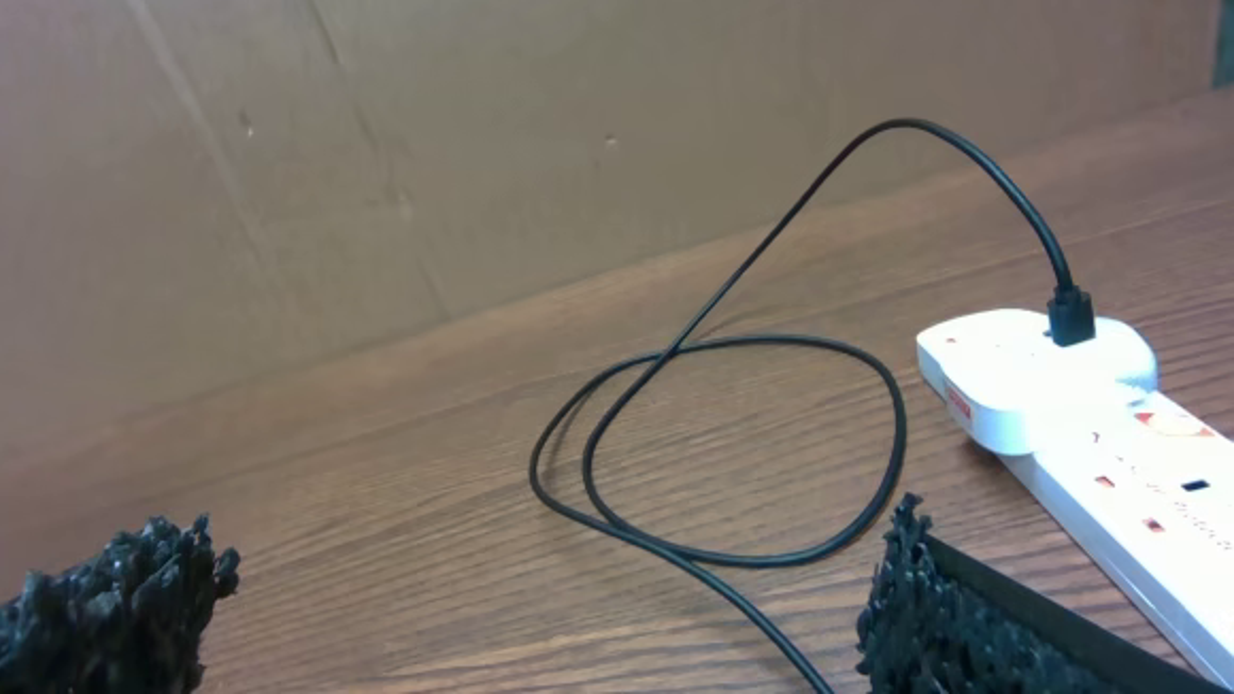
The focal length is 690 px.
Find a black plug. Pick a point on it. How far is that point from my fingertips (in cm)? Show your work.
Where the fingertips would meet: pixel (545, 561), depth ~ 9.5 cm
Black plug: pixel (1071, 307), depth ~ 26.8 cm
Ahead = object depth - fingertip depth = 26.8 - 9.5 = 17.3 cm
Right of the fingertips ~ 20.6 cm
Down from the fingertips ~ -3.5 cm
Straight-line distance = sqrt(ahead**2 + right**2 + down**2) = sqrt(17.3**2 + 20.6**2 + (-3.5)**2) = 27.1 cm
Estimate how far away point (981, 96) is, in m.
0.555
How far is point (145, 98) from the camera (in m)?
0.590
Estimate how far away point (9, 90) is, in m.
0.593
